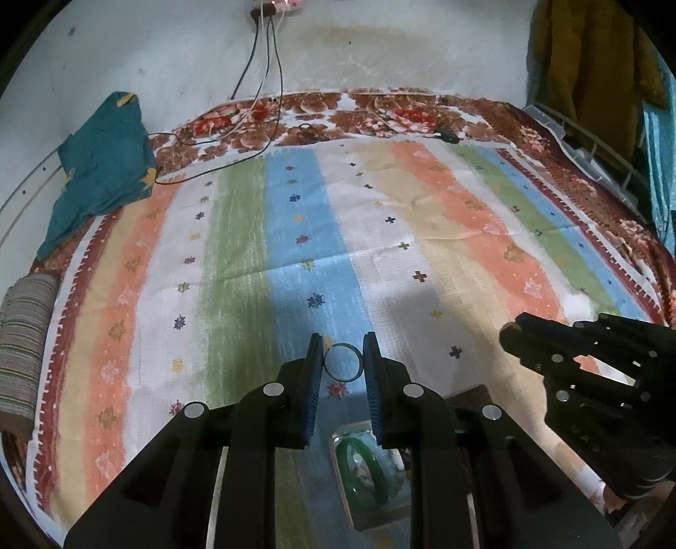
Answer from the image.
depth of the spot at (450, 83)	770 mm
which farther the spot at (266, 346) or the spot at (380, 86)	the spot at (380, 86)
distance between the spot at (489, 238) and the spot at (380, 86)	757 mm
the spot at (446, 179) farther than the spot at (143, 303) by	205 mm
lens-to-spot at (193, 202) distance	460 mm
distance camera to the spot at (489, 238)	392 mm
